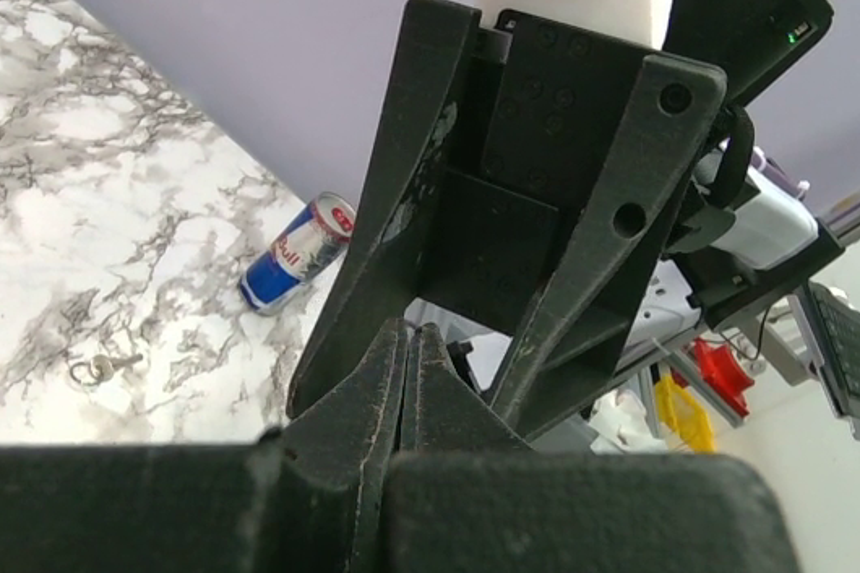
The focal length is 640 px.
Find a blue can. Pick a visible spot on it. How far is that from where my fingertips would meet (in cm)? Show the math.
Where the fingertips would meet: pixel (411, 338), depth ≈ 14.9 cm
Blue can: pixel (317, 234), depth ≈ 55.8 cm
Ahead = object depth - fingertip depth = 55.8 - 14.9 = 40.9 cm
Right of the fingertips ≈ -10.1 cm
Down from the fingertips ≈ -3.9 cm
Straight-line distance = sqrt(ahead^2 + right^2 + down^2) = sqrt(40.9^2 + (-10.1)^2 + (-3.9)^2) = 42.3 cm
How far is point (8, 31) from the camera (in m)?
0.602
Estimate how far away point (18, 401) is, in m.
0.417
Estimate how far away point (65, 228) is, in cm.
52.0
